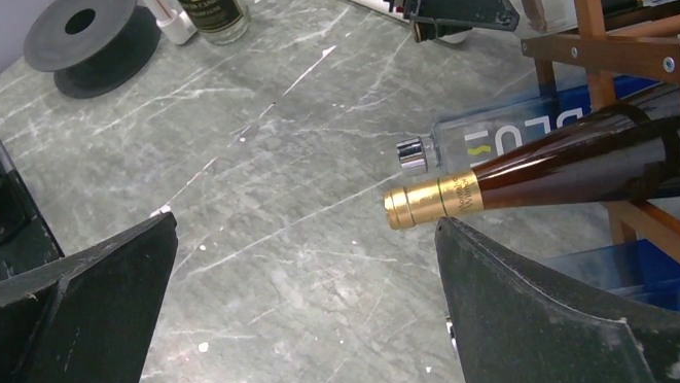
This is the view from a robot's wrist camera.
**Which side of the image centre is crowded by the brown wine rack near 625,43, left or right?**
right

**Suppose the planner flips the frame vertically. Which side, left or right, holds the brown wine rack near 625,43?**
right

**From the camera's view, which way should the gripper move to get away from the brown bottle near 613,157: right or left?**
left

